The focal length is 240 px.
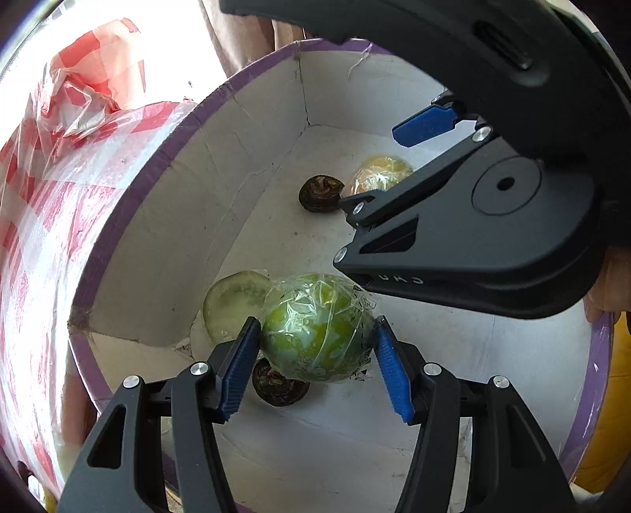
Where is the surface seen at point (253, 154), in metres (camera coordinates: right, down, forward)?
(-0.057, -0.097, 0.200)

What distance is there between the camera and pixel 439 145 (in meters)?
0.227

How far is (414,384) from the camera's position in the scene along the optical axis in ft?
0.228

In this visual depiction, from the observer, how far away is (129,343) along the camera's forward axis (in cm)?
11.4

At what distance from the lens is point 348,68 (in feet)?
0.620

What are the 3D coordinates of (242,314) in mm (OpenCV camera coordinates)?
(-48, 34, 150)

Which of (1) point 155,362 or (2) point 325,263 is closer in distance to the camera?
(1) point 155,362

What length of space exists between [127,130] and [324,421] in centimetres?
29.7

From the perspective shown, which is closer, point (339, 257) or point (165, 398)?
point (165, 398)

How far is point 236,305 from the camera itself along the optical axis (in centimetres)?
15.2

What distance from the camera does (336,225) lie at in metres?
0.208

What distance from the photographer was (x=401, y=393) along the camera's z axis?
2.75 inches

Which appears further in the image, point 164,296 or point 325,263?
point 325,263

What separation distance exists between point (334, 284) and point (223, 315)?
82mm

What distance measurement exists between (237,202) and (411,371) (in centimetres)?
18.7

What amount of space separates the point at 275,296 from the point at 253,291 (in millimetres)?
48

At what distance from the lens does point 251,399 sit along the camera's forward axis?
6.02 inches

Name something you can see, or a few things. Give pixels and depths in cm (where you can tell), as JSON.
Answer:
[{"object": "pale green fruit", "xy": [235, 303], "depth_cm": 15.3}, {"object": "red-checked plastic bag", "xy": [58, 176]}]
